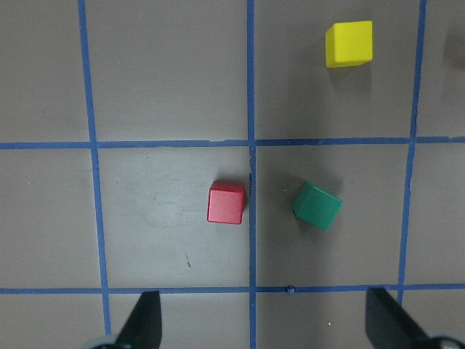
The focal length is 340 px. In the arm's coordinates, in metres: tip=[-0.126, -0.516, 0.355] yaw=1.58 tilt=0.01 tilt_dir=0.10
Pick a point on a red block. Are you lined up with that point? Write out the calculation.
Red block: at (227, 196)
Spot straight below the gripper: (244, 185)
Error right in the image ~ -0.025 m
Error up in the image ~ -0.009 m
Image right, in the arm's axes = (cos(yaw), sin(yaw)) = (cos(1.58), sin(1.58)) = (-0.009, 1.000)
Image up, in the arm's axes = (-sin(yaw), cos(yaw)) = (-1.000, -0.009)
Move = error right * image right + error up * image up = -0.025 * (-0.009, 1.000) + (-0.009) * (-1.000, -0.009) = (0.009, -0.025) m
New position = tip + move = (-0.126, -0.516) + (0.009, -0.025) = (-0.117, -0.541) m
Length of the move = sqrt(0.009**2 + (-0.025)**2) = 0.027 m
Lined up (within 0.02 m)? 0.027 >= 0.02, so no
